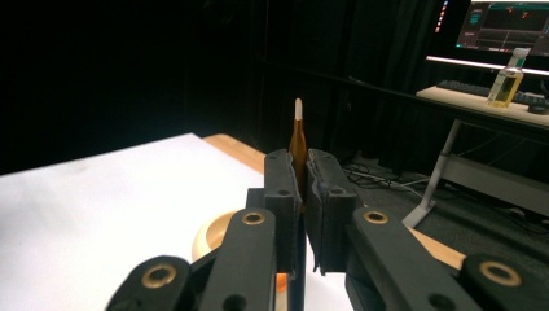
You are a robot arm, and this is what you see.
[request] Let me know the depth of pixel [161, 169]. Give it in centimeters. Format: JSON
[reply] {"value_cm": 55.8}
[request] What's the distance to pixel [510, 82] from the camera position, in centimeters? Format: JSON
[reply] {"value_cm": 100.8}
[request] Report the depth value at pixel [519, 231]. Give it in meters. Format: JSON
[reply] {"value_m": 1.626}
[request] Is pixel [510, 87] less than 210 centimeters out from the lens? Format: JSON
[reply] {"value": true}
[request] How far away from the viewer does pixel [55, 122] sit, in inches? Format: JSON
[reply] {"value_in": 41.5}
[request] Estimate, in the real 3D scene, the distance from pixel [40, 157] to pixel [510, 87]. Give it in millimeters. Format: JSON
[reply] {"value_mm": 1768}
